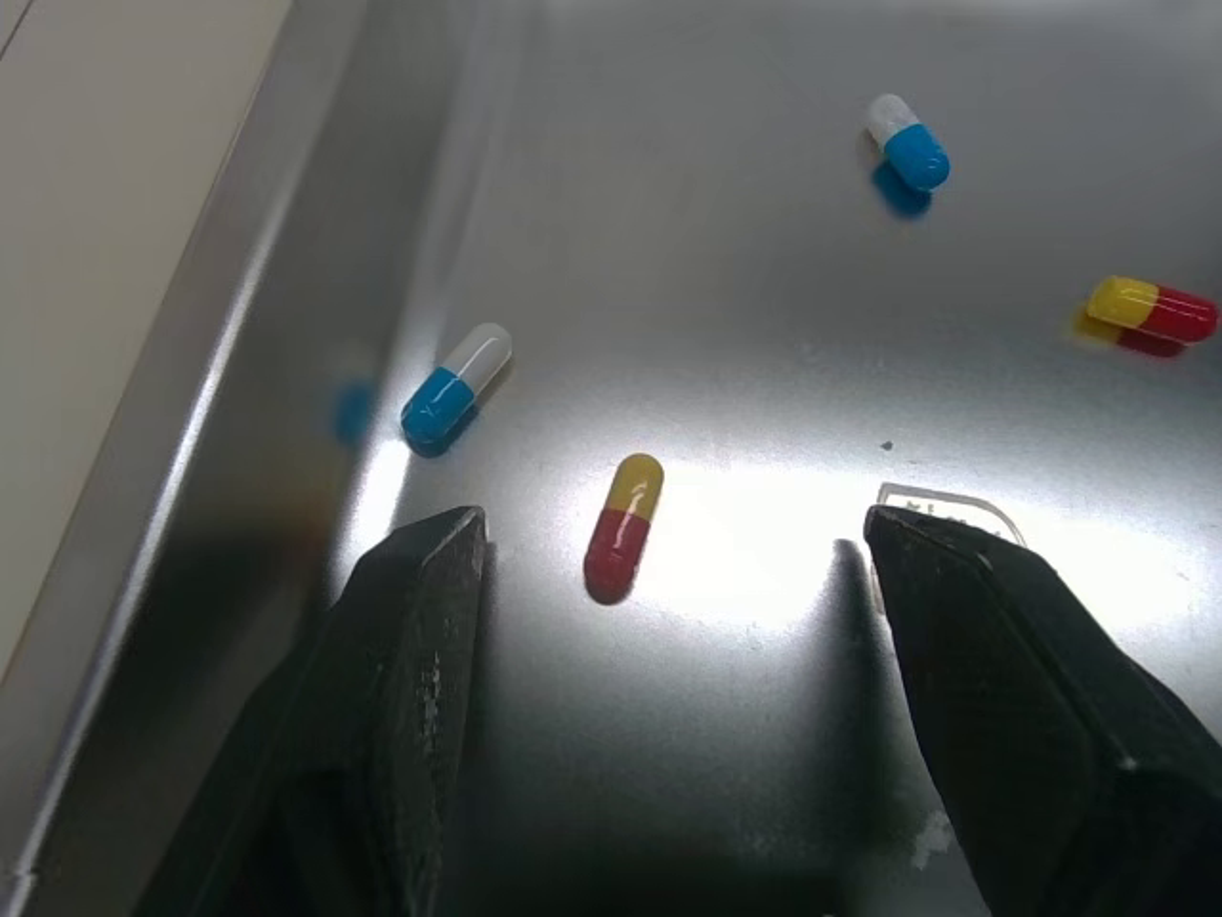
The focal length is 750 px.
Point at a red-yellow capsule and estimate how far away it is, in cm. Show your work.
Position in the image: (623, 524)
Opposite edges: (597, 603), (646, 456)
Span in pixels = sqrt((646 - 597)^2 + (603 - 456)^2) = 155 px
True span: about 2.3 cm
Depth = focal length * true span / span in pixels = 750 * 2.3 / 155 = 11.1 cm
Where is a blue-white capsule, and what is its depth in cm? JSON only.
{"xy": [455, 384], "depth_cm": 11.5}
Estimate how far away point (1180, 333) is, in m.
0.12
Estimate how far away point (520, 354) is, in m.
0.12
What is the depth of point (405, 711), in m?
0.07
